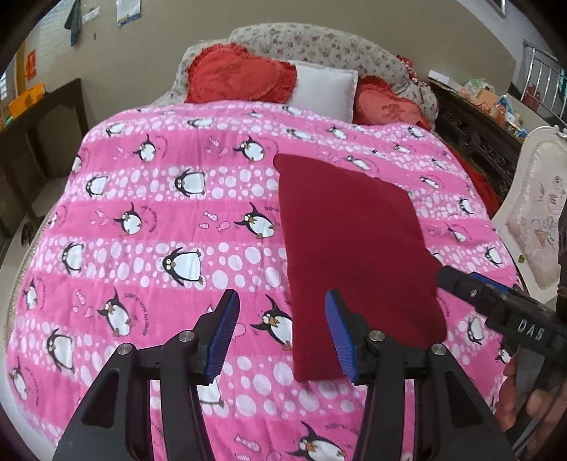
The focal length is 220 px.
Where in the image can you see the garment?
[354,248]

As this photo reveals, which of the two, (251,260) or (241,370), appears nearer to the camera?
(241,370)

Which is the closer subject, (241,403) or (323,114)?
(241,403)

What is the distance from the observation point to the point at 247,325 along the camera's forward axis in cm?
20.8

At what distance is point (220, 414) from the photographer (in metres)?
0.146

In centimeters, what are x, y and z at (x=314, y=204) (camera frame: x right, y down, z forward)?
(3.6, -3.9, 24.8)

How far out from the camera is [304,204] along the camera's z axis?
9.82 inches

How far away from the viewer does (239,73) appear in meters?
0.621

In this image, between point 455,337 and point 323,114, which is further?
point 323,114

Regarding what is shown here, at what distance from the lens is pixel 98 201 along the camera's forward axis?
0.260 m

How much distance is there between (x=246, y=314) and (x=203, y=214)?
15.4 cm

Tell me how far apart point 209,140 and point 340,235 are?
0.262 m

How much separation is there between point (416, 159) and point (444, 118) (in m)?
0.970

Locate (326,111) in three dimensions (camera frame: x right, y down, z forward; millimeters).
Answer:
(164, -479, 714)

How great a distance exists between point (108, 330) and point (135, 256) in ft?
0.339

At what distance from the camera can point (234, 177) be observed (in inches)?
12.77

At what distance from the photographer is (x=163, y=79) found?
2.927ft

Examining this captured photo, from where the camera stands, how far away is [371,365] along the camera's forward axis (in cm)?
6.2
